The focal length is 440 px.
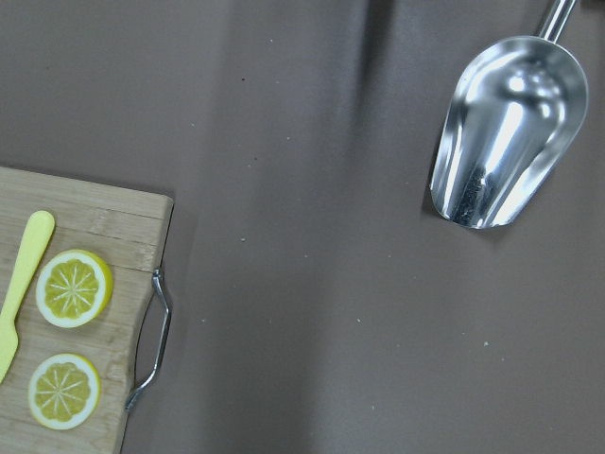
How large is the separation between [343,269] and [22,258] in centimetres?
26.5

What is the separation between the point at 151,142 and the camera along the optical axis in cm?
38.8

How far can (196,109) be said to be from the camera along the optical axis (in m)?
0.389

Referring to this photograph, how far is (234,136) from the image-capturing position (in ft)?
1.258

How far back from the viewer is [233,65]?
1.282 ft

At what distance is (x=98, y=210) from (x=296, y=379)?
0.216 m

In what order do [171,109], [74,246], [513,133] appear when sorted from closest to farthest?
[513,133] < [74,246] < [171,109]

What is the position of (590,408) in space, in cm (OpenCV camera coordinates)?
(22.5, 14.3, 34.1)

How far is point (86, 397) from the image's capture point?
345mm

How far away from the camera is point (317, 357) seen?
359 millimetres

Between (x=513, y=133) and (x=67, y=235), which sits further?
(x=67, y=235)

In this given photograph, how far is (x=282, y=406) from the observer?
35.6 centimetres

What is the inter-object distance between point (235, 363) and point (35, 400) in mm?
160

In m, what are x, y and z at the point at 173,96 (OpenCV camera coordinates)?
(-0.116, -0.115, 0.391)

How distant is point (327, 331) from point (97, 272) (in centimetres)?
18.9

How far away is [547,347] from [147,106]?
1.292 feet

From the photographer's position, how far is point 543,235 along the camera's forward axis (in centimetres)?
35.7

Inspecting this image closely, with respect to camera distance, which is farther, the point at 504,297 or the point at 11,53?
the point at 11,53

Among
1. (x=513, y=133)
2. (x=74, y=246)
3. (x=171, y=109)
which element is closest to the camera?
(x=513, y=133)

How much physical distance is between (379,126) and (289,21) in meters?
0.126

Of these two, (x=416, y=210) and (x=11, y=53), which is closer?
(x=416, y=210)

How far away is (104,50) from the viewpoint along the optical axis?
0.400 metres

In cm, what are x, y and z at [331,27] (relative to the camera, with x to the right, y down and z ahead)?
(2.5, -17.6, 38.8)
